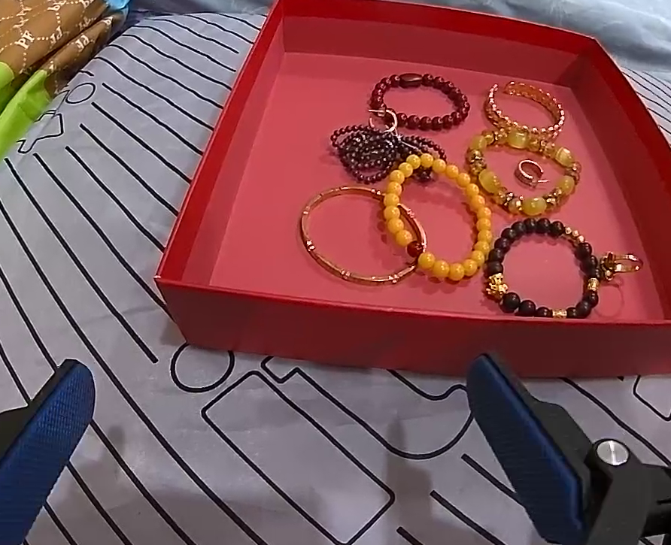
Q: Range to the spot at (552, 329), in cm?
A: 14.5 cm
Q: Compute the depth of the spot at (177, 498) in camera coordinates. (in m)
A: 0.149 m
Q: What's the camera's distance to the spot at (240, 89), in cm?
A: 21.4 cm
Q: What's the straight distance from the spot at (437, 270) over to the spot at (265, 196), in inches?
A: 3.7 in
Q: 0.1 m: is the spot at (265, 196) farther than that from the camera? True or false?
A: true
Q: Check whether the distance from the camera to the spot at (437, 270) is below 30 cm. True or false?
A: true
